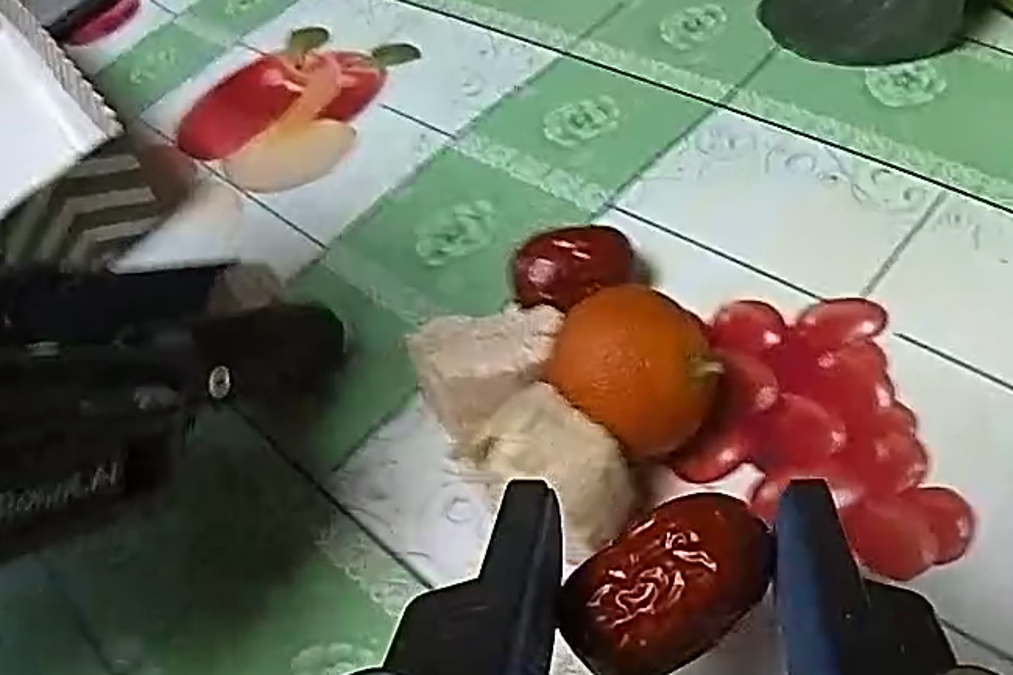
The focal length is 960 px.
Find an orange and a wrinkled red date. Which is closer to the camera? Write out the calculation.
Orange: pixel (636, 360), depth ≈ 16.6 cm
Wrinkled red date: pixel (670, 586), depth ≈ 11.2 cm
Comparison: 11.2 < 16.6
Closer to the camera: wrinkled red date
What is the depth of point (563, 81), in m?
0.279
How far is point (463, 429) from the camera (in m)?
0.185
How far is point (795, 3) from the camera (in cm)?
28.0
